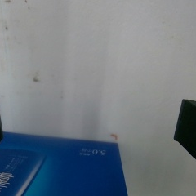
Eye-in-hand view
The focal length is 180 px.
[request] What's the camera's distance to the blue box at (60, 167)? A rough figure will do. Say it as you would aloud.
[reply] One hundred ninety-three millimetres.
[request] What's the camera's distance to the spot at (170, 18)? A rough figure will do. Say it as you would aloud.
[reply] Two hundred sixteen millimetres.
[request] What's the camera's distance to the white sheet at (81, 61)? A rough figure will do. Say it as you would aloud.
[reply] Two hundred twenty-seven millimetres.
